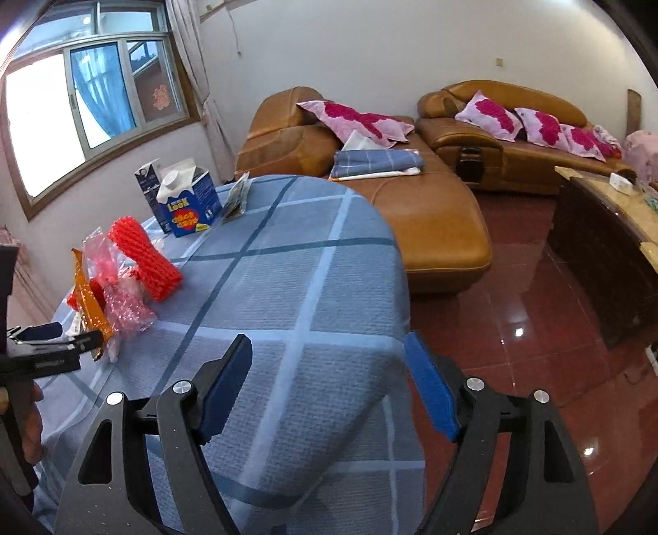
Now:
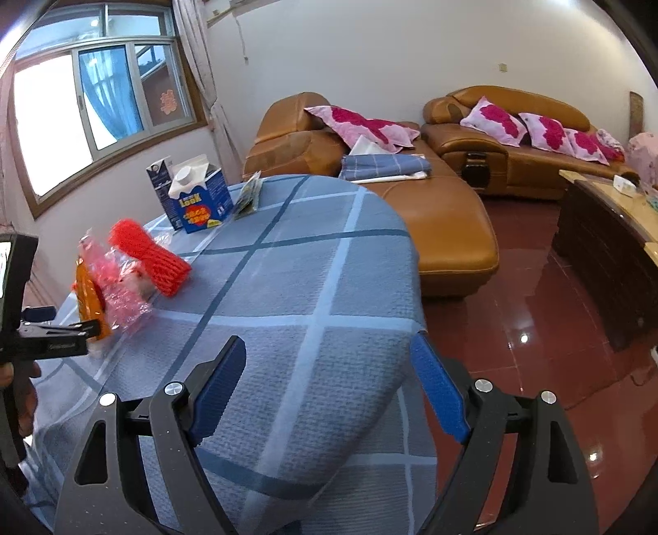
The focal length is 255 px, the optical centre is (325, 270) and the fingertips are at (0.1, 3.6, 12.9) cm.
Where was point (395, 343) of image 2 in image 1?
[373, 361]
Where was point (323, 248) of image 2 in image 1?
[307, 257]
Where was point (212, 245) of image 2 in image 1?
[200, 250]
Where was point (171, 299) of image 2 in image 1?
[161, 307]
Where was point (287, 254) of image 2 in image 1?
[272, 263]
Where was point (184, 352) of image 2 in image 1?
[173, 364]
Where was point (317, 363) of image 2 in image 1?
[296, 380]
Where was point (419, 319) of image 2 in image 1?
[400, 335]
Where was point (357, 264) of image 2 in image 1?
[339, 276]
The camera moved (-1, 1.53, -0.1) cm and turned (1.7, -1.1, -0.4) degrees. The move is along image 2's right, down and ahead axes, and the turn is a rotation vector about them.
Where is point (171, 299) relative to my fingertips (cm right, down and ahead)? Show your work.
Match in image 1: (161, 307)
Lens distortion: too large to triangulate
Depth ≈ 23.1 cm
Right of the camera ≈ -16.2 cm
Down from the camera ≈ 3.1 cm
From the fingertips = (right, down, depth) - fingertips = (-16.2, 3.1, 23.1) - (0.1, 3.6, 12.9) = (-16.3, -0.5, 10.2) cm
Is that point where the fingertips would close? no
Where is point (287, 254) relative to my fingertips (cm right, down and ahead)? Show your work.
Match in image 1: (272, 263)
Lens distortion: small
Corrected for the turn = (272, 263) rotated by (-1.7, 1.1, 0.4) degrees = (277, 270)
Shift in y = 270 - 254 = 16 px
Pixels from centre = 270 - 270 = 0 px
Depth = (focal length * move down - pixels from centre * move ahead) / shift = (255 * 1.53 - 0 * (-0.1)) / 16 = (390.15 - 0) / 16 = 390.15 / 16 = 24.4 cm
Right of the camera = (x - centre x) * depth / focal length = (287 - 325) * 24.4 / 255 = -3.6 cm
Down from the camera = (y - centre y) * depth / focal length = (254 - 270) * 24.4 / 255 = -1.5 cm
From the fingertips = (right, down, depth) - fingertips = (-3.6, -1.5, 24.4) - (0.1, 3.6, 12.9) = (-3.7, -5.1, 11.5) cm
Is that point where the fingertips would close? no
